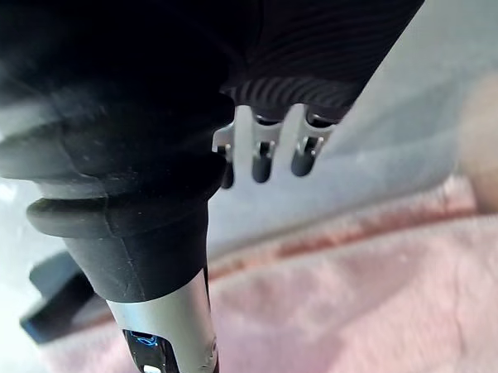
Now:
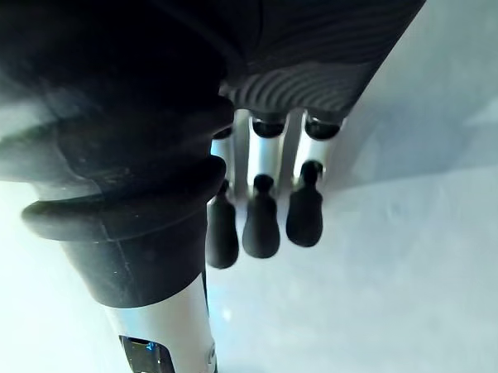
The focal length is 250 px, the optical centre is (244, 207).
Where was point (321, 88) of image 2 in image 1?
on the gripper
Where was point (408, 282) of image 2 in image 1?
[227, 193]
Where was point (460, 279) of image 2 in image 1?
[254, 191]
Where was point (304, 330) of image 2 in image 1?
hidden
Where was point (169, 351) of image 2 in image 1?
on the gripper
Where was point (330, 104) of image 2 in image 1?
on the gripper
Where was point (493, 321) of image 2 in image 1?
[271, 215]
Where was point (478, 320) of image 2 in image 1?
[263, 215]
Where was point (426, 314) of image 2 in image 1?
[237, 212]
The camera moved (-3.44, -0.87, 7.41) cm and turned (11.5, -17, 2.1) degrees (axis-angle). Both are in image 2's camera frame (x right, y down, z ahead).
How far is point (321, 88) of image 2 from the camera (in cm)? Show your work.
Same point in image 1: it moves with the camera, so can't triangulate
Depth ~ 7.6 cm
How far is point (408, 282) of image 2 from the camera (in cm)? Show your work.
Same point in image 1: (227, 193)
Lens distortion: small
Without the rotation = (227, 193) rotated by (-11.5, 17, -2.1) degrees = (303, 243)
Disparity in x = 303 - 408 = -105 px
Pixels from centre = 303 - 244 = 59 px
Depth = (focal length * move right - pixels from centre * move ahead) / disparity = (250 * (-3.44) - 59 * 7.41) / (-105) = (-860 - 437.19) / (-105) = -1297.19 / (-105) = 12.4 cm
